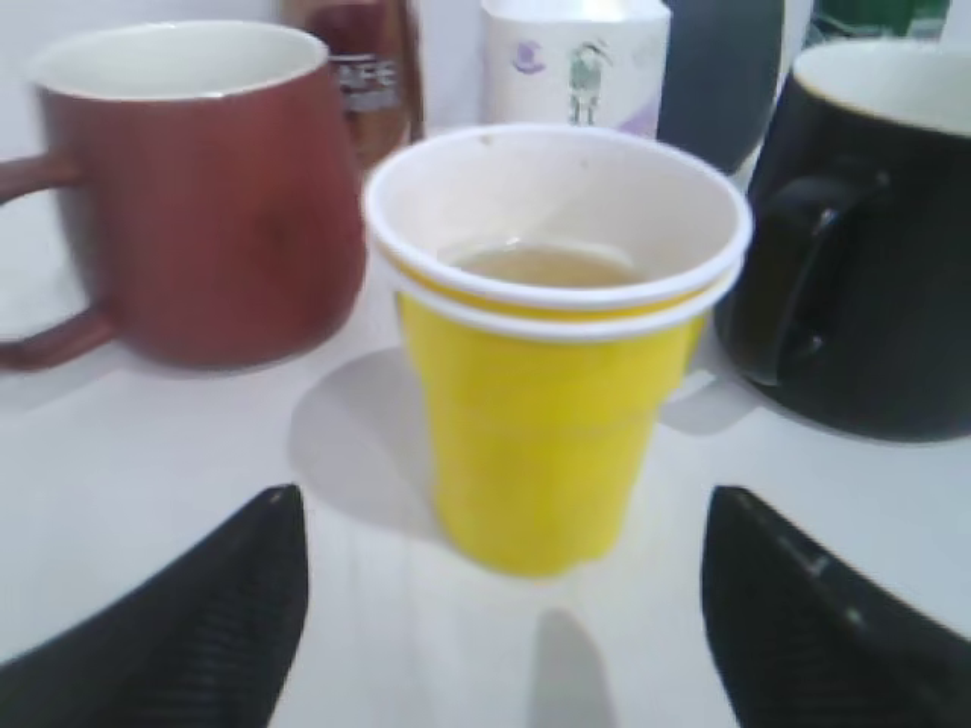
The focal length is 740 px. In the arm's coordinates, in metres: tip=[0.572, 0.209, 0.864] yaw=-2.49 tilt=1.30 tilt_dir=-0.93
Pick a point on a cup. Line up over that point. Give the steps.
Cup: pixel (548, 379)
Going straight down, the gripper lands at: (488, 699)
Gap right in the image ~ 0.007 m
Gap up in the image ~ 0.022 m
Image right, in the arm's axes = (cos(yaw), sin(yaw)) = (cos(-2.49), sin(-2.49)) = (-0.795, -0.606)
Image up, in the arm's axes = (-sin(yaw), cos(yaw)) = (0.606, -0.795)
Move = gap right * image right + gap up * image up = 0.007 * (-0.795, -0.606) + 0.022 * (0.606, -0.795) = (0.008, -0.022) m
Goal = tip + move = (0.572, 0.209) + (0.008, -0.022) = (0.580, 0.187) m
Length of the move = sqrt(0.008**2 + (-0.022)**2) = 0.023 m
Lined up already (within 0.02 m)? 0.023 >= 0.02, so no
